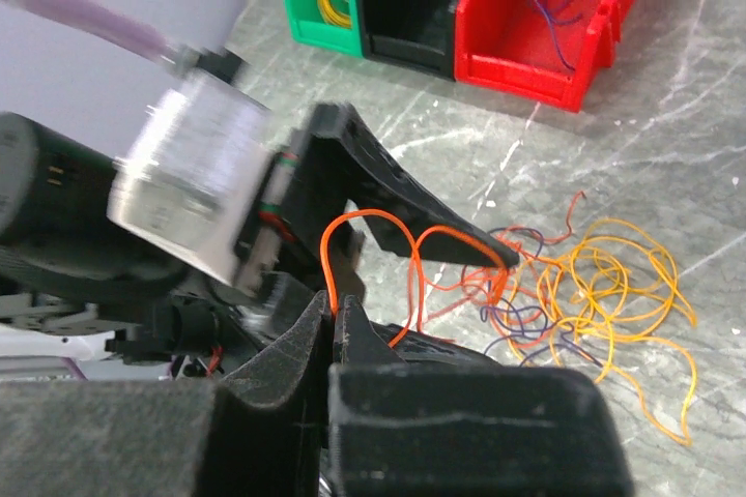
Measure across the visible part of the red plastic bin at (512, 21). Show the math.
True size ≈ 12.9 cm
Edge pixels: (455, 55), (614, 55)
Apparent size = 614 - 455 = 159 px
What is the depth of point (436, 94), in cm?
47.2
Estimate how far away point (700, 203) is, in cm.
33.1
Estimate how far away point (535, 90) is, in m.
0.381
